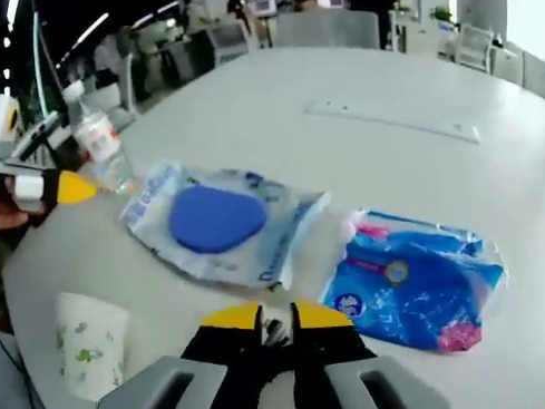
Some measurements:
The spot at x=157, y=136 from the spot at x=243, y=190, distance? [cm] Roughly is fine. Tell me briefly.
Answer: Looks like 28 centimetres.
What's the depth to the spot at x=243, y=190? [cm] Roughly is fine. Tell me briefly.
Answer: The camera is 25 centimetres from the spot at x=243, y=190.
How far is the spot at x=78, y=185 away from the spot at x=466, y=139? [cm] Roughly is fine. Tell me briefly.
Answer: The distance is about 50 centimetres.
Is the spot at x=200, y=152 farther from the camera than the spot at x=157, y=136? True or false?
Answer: false
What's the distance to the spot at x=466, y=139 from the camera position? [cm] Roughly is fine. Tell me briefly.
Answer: About 26 centimetres.
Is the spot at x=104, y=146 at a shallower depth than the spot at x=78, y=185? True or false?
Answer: false
